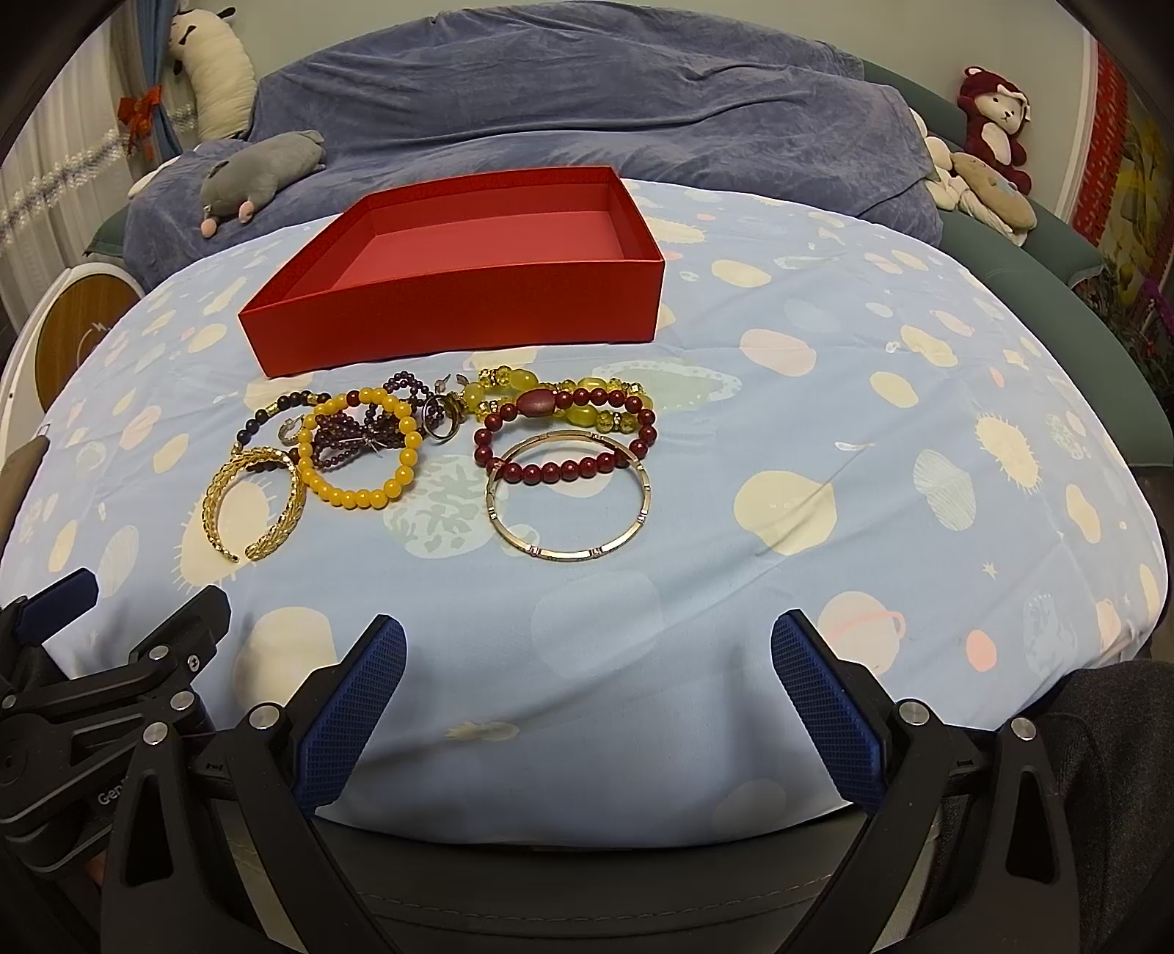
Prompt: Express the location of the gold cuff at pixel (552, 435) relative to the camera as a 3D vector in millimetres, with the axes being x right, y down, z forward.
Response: -16, -25, 191

